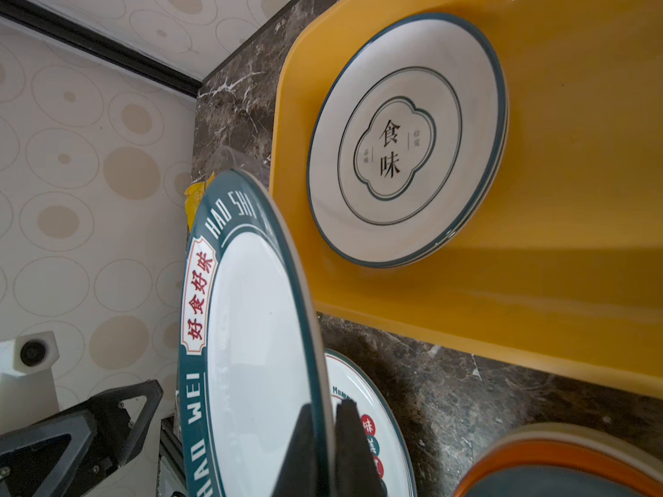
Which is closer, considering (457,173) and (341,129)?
(457,173)

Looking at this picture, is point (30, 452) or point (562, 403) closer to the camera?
point (562, 403)

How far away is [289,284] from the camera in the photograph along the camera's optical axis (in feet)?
0.277

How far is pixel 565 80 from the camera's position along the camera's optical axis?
7.82 inches

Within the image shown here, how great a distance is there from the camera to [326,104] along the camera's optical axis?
0.311 m

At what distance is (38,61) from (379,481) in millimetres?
798

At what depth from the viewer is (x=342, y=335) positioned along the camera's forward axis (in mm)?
325

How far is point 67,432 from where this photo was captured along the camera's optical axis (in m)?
0.207

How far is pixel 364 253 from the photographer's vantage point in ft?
0.867

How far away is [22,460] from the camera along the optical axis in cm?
21.1

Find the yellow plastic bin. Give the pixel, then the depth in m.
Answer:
(595,168), 0.185 m

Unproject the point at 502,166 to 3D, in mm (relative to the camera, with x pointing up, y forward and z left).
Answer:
(57, 221, -126)

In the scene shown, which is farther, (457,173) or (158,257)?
(158,257)

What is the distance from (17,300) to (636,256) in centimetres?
80.3

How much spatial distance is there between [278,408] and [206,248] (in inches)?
4.19

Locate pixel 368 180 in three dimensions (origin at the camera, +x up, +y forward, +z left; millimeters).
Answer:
(61, 289, -35)

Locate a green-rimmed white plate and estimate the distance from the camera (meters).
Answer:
[254, 328], 0.165 meters

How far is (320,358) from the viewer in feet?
0.248

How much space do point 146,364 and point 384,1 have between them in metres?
0.748
